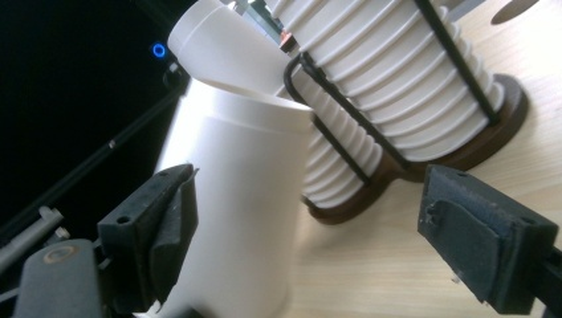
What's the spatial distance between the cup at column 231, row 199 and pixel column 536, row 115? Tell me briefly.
I'd say 0.196 m.
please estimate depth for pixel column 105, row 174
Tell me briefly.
It's about 1.200 m away.
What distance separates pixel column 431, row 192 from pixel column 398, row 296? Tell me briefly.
approx 0.106 m
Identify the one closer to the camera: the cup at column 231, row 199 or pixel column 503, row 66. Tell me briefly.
It looks like the cup at column 231, row 199 is nearer.
